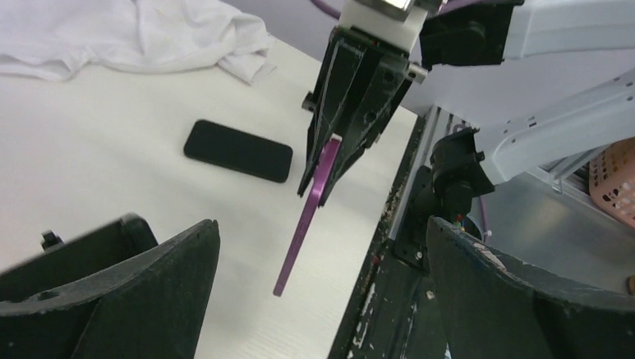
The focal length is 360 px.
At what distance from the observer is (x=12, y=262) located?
34.8 centimetres

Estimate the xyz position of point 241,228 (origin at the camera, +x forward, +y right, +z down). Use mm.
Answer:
(444, -94, 61)

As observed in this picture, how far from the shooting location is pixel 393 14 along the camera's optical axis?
236mm

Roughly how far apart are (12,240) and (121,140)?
0.16 meters

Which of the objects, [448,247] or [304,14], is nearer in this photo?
[448,247]

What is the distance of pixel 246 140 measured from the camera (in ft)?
1.73

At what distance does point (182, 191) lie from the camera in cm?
45.1

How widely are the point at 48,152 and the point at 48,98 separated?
0.302 feet

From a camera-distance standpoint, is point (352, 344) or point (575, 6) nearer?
point (575, 6)

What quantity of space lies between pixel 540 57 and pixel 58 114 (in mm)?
761

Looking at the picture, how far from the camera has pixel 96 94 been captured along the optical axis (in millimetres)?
500

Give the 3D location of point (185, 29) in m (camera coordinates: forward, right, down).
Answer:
(0.590, -0.218, -0.248)

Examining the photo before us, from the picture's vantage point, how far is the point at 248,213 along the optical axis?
46.1 centimetres

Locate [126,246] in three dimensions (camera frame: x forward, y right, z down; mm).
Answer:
(177, -94, 33)

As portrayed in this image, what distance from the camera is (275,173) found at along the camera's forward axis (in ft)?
1.66

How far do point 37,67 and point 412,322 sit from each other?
59.9 centimetres

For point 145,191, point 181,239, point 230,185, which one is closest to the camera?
point 181,239

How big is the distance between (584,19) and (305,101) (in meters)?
0.25

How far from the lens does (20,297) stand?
0.15 m

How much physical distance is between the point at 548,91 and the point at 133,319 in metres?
0.77

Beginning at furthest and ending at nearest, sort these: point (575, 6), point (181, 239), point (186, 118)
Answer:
point (186, 118) > point (575, 6) > point (181, 239)

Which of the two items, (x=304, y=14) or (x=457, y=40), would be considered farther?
(x=304, y=14)

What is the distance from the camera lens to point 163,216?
423 mm
